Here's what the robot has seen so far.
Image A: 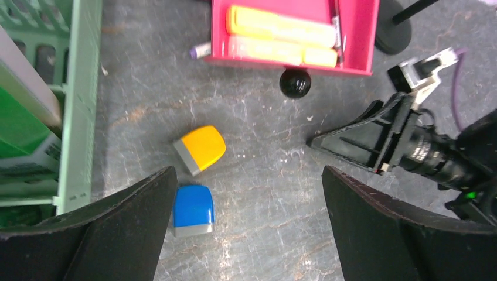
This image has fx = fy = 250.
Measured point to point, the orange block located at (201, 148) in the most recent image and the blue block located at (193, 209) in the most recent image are 67 mm apart.
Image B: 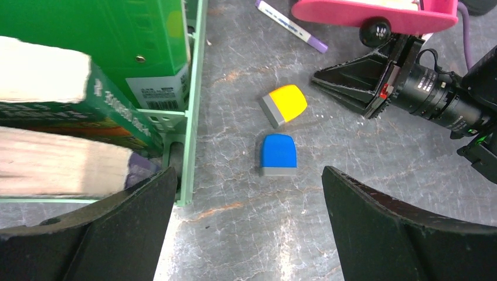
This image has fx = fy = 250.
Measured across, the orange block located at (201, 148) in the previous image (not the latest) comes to 52 mm.
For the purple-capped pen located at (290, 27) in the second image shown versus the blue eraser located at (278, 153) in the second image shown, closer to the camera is the blue eraser.
